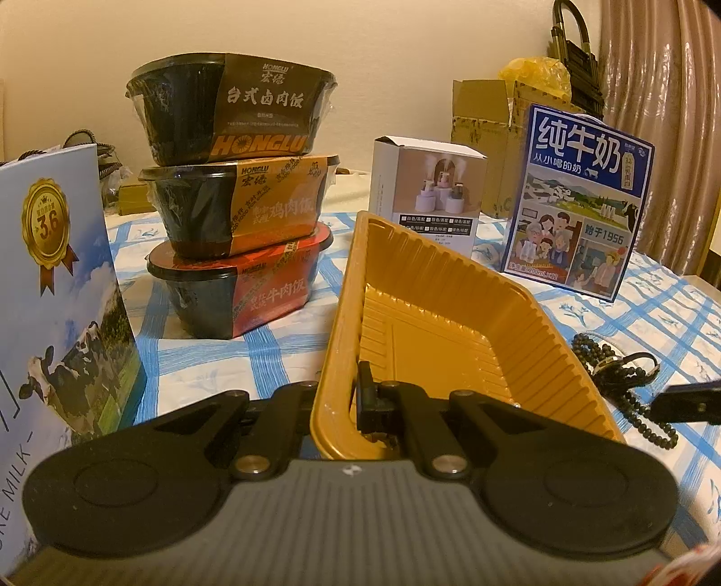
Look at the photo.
Which one is closer up, the glossy ribbed golden plastic tray at pixel 450,287 or pixel 587,285? Answer in a sentence.
Comparing the glossy ribbed golden plastic tray at pixel 450,287 with pixel 587,285, the nearer to the camera is the glossy ribbed golden plastic tray at pixel 450,287.
What is the distance between the camera and pixel 158,145? Use meters. Answer in a sentence.
The estimated depth of pixel 158,145 from the camera is 0.226 metres.
Please tell me the depth of pixel 97,174 as seen from the camera. Use meters. Answer in a sentence.
The camera sees pixel 97,174 at a depth of 0.169 metres.
What's the camera's distance to pixel 371,355? Use meters. Answer in a sentence.
The distance between the camera and pixel 371,355 comes out to 0.229 metres.
Is pixel 415,103 in excess of 2 metres from the lens? Answer yes or no.
no
Work out how far pixel 260,547 is from the camera's viewpoint. Use meters. Answer in a sentence.
Pixel 260,547 appears at a camera distance of 0.039 metres.
